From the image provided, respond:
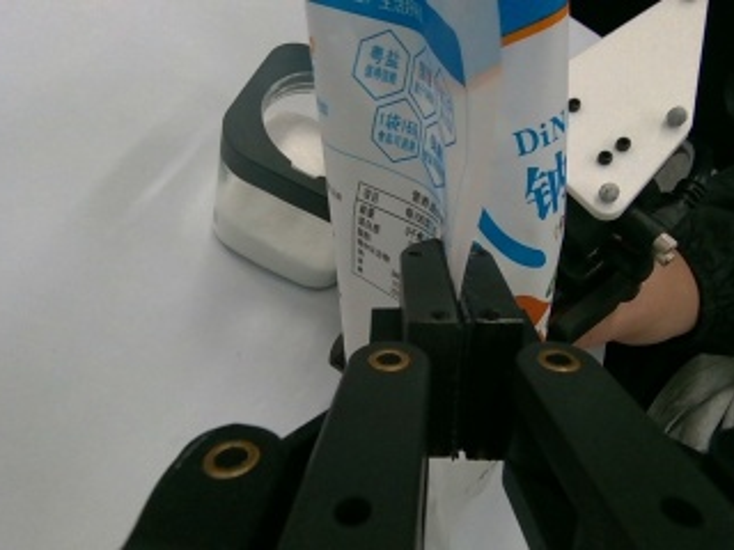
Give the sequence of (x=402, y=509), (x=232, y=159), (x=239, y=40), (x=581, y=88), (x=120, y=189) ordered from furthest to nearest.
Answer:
(x=239, y=40)
(x=120, y=189)
(x=232, y=159)
(x=581, y=88)
(x=402, y=509)

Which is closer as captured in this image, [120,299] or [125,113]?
[120,299]

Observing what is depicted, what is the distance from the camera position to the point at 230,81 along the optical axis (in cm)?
30.4

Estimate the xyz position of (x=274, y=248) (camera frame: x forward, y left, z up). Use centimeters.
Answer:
(23.4, 4.3, 1.2)

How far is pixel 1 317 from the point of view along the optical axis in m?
0.21

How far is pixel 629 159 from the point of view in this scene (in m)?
0.14

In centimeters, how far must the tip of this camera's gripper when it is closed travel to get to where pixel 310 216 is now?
11.9

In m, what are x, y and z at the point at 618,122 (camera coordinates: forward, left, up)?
(0.148, -0.077, 0.047)

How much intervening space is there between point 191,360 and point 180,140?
0.12 meters

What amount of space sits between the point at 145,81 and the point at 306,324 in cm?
16.7

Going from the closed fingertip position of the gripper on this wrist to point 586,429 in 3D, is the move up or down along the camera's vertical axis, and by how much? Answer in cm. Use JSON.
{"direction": "down", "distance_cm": 1.7}

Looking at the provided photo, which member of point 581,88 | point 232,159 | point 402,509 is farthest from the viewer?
point 232,159

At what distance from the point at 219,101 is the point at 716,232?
28.3 cm

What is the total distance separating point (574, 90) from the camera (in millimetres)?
157

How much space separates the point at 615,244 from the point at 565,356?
0.383 feet

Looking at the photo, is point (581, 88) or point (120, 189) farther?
point (120, 189)

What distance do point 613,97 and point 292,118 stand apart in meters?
0.13

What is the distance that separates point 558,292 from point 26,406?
21.6cm

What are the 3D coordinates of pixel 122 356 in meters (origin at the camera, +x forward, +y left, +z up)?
(0.221, 0.106, -0.035)

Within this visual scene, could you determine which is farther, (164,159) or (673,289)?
(164,159)

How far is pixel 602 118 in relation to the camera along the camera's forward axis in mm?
150

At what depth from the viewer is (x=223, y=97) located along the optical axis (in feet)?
0.98

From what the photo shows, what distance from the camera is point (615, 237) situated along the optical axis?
16.9cm

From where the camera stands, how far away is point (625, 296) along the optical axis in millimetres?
188

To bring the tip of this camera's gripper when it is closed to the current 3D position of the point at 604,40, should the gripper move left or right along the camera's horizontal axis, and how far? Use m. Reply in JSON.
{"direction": "right", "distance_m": 0.064}

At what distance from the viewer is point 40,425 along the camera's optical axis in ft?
0.66

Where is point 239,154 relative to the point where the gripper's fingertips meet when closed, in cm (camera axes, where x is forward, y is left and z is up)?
(7.7, 6.3, 4.7)
